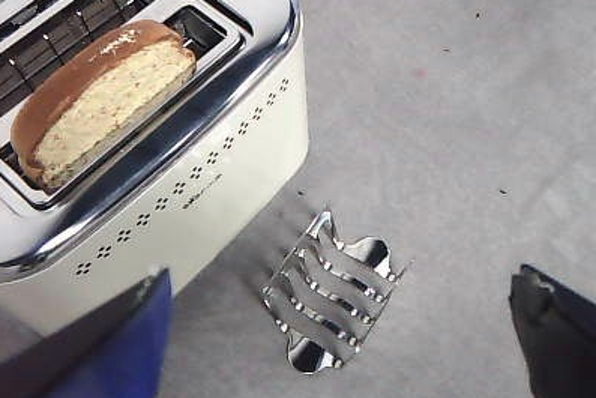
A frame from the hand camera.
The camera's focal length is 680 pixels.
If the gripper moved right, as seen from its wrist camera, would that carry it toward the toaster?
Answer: No.
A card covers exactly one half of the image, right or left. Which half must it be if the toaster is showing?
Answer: Right.
